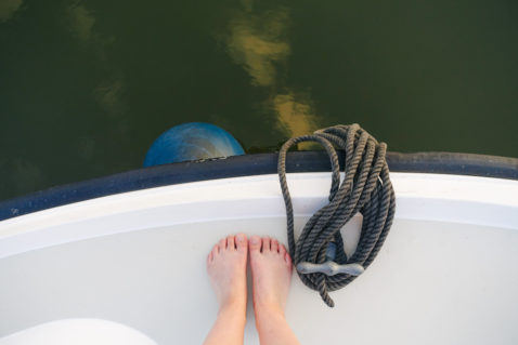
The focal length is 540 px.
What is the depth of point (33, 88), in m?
2.196
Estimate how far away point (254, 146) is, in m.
2.107
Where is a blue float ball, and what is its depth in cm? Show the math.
Pixel: (192, 144)
Opposite edges: (147, 150), (235, 140)
Apparent size = sqrt((235 - 147)^2 + (150 - 140)^2) = 89 px
Actual size: about 28.1 cm
Depth = focal length * actual size / apparent size = 540 * 28.1 / 89 = 170.5 cm
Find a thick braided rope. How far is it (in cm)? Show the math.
Pixel: (342, 203)
Opposite edges: (325, 301), (358, 125)
Apparent size = sqrt((358 - 325)^2 + (301 - 125)^2) = 179 px
Actual size: about 39.1 cm
Depth = focal length * actual size / apparent size = 540 * 39.1 / 179 = 118.0 cm
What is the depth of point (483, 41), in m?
2.174
